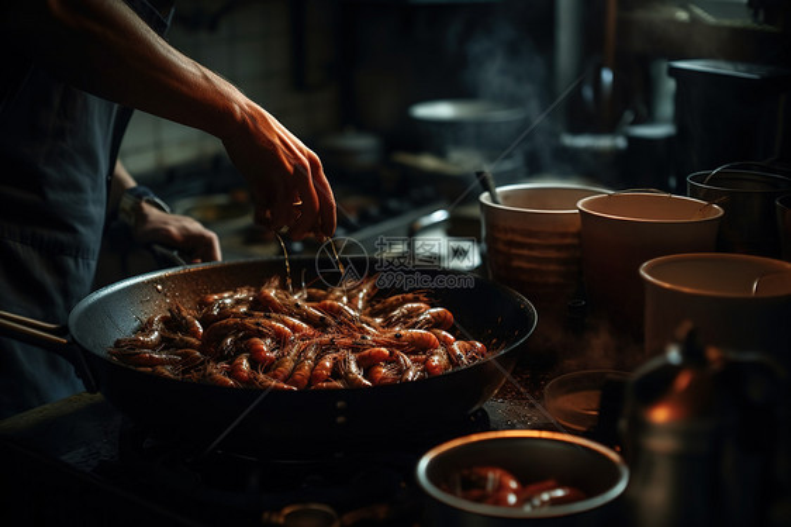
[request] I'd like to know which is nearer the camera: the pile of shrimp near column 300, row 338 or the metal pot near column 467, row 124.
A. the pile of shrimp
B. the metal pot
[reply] A
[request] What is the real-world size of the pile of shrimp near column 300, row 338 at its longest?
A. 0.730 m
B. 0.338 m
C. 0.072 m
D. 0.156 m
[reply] B
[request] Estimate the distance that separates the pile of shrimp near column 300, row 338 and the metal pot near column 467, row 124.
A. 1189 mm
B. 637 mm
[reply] A
